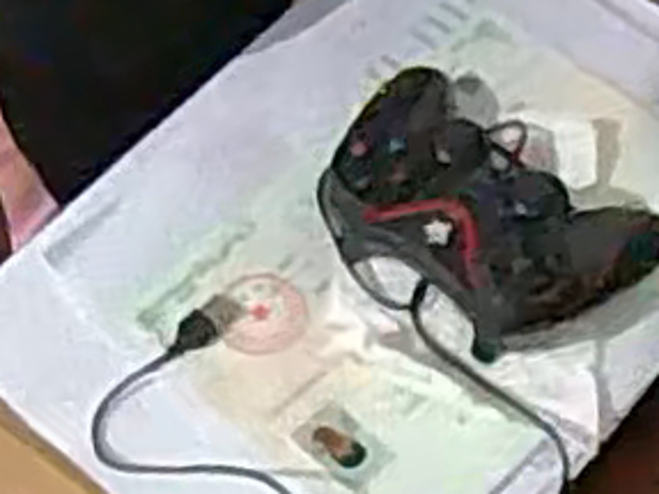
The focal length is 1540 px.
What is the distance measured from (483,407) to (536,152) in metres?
0.135

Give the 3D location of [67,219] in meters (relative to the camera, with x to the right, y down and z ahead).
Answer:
(-0.123, -0.013, 0.721)

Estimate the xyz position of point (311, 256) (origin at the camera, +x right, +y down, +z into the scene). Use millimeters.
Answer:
(-9, 4, 713)

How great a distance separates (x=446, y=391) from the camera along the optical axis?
653 mm

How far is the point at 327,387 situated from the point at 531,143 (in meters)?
0.155

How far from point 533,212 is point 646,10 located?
0.183m

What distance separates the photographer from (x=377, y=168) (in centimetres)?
69.2

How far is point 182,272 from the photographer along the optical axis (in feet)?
2.328

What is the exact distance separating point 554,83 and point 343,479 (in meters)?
0.234

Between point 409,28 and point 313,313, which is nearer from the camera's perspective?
point 313,313

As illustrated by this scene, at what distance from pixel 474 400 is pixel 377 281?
0.260 ft

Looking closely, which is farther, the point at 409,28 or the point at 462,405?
the point at 409,28

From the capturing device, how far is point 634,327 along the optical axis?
691 mm

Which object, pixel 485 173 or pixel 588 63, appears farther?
pixel 588 63

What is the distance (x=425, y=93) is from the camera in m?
0.724

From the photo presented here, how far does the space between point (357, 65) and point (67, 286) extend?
18.5 centimetres

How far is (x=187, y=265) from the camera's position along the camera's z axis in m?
0.712

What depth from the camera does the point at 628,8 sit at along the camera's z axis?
0.802 metres

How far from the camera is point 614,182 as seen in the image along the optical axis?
72.7cm

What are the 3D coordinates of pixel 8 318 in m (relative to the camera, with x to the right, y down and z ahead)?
(-0.145, 0.032, 0.690)

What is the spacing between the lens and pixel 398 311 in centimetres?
70.1
